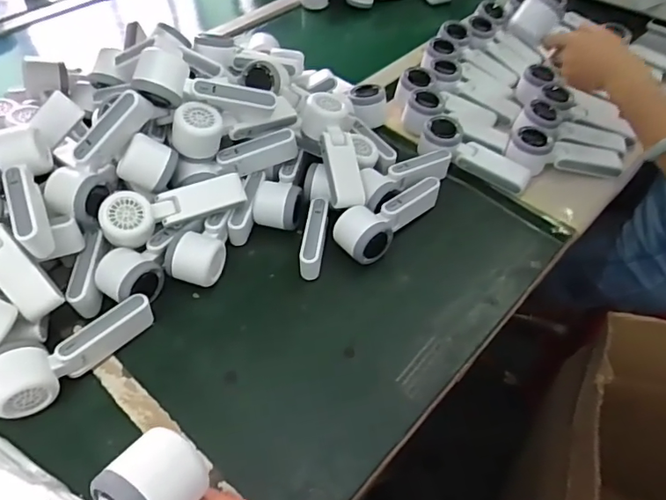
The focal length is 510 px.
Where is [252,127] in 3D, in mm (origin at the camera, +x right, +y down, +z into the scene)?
(-104, -158, 660)

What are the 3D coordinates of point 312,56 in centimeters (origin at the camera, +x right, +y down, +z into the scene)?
(-4.7, -44.3, 117.4)

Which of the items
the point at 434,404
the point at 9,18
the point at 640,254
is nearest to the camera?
the point at 434,404

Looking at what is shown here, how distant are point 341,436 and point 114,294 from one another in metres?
0.292

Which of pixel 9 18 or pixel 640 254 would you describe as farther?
pixel 9 18

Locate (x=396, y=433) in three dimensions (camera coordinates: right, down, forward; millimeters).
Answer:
(63, 183, 510)

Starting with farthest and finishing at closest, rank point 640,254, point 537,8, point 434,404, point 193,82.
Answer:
point 640,254, point 537,8, point 193,82, point 434,404

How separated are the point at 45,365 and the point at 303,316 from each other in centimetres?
26.7

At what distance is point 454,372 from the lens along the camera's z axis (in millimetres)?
561

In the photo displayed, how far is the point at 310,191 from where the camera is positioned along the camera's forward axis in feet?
2.217

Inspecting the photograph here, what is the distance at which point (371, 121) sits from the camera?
78.2 cm

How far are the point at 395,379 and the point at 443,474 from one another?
2.474ft

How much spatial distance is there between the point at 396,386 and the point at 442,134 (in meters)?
0.374

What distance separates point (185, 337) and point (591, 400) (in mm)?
539

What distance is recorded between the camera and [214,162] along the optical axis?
25.55 inches

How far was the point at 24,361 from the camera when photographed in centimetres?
49.6

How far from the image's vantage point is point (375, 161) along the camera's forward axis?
699 mm

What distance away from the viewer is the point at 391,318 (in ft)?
1.949

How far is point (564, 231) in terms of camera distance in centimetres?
68.1

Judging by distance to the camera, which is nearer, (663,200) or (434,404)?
(434,404)

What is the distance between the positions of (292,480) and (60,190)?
15.99 inches

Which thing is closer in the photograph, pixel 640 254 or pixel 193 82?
pixel 193 82

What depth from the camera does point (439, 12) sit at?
113.2 centimetres
